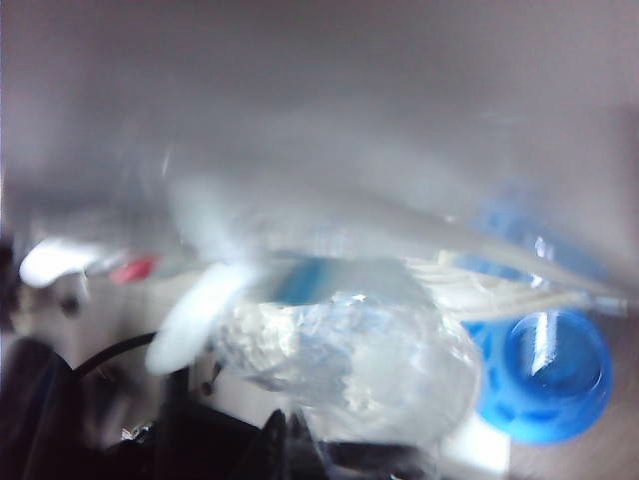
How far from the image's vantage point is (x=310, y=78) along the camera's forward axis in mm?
205

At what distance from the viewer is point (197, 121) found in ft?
0.806

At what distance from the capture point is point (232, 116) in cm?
23.1

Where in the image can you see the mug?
(349,361)

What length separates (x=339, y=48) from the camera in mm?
198

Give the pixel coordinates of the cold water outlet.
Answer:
[305, 281]

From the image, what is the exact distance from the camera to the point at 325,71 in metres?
0.200

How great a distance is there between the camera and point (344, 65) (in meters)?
0.195
